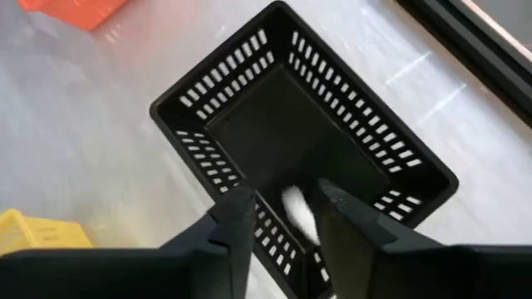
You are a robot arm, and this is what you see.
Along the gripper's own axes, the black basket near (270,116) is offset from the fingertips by 6 mm to the left, 4 mm up and 113 mm forward.
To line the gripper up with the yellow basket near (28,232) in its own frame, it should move 158 mm to the left and 52 mm down.
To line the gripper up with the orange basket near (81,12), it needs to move 162 mm to the left.
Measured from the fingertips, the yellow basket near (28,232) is 171 mm away.
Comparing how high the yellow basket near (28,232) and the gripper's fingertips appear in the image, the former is lower.
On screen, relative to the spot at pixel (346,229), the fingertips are higher.
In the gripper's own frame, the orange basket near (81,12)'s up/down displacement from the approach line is 83 mm up.
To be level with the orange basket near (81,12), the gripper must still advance 152 mm.
